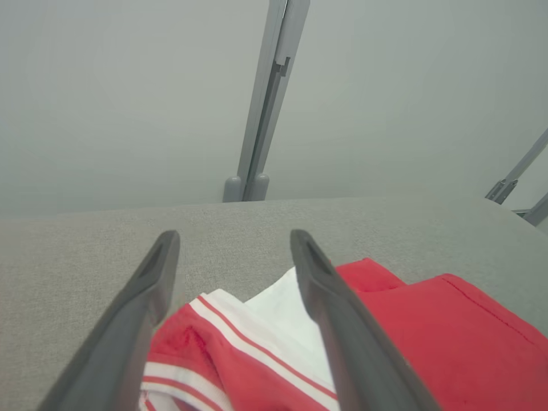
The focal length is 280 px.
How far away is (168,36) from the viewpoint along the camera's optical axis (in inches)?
16.26

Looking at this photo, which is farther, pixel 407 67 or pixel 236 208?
pixel 407 67

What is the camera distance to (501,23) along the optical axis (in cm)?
64.8

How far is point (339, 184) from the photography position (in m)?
0.777

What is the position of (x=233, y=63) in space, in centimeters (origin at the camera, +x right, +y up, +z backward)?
(-6.9, 24.4, -48.2)

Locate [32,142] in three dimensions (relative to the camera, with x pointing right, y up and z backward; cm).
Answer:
(-39.4, 10.4, -40.9)

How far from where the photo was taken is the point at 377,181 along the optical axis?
0.822m

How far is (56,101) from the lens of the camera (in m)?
0.392

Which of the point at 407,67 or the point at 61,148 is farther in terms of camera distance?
the point at 407,67

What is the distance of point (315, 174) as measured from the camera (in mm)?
723

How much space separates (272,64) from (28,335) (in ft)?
1.711

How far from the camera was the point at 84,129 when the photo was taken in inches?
17.06

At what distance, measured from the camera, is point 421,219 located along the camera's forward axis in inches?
17.76

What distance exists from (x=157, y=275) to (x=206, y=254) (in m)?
0.198

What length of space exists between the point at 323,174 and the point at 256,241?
461 millimetres

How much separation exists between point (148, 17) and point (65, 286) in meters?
0.386

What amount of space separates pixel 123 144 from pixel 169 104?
0.111m

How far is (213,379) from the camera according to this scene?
0.156m

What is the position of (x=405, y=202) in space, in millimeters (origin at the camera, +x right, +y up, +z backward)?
(213, 3, -480)

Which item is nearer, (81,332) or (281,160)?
(81,332)

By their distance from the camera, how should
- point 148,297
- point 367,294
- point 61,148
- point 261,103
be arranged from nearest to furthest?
point 148,297, point 367,294, point 61,148, point 261,103

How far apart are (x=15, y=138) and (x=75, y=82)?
0.138 meters

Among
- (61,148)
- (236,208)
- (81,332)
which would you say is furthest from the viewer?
(61,148)
